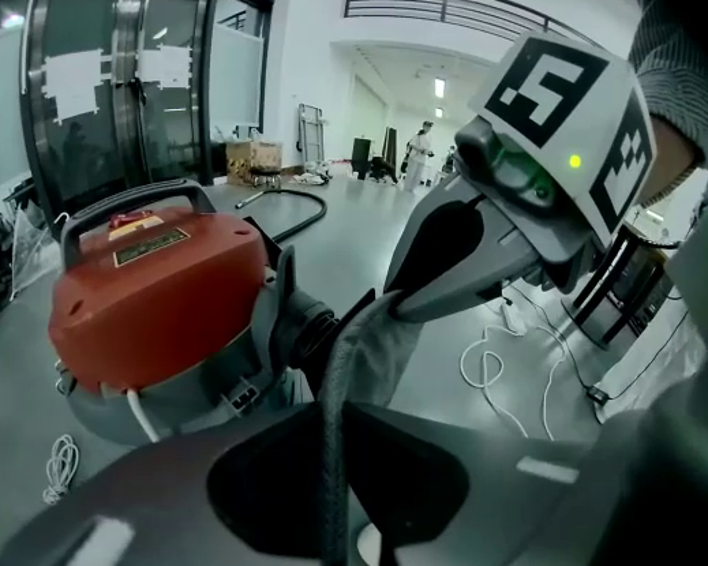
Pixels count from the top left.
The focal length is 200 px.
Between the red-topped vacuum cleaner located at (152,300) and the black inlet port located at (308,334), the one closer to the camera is the red-topped vacuum cleaner.
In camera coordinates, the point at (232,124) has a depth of 1.993m.
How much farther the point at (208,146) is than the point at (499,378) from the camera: 1.157m.
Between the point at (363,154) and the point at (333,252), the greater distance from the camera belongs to the point at (363,154).
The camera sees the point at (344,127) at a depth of 4.000m.
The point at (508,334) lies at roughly 0.795m from the camera.
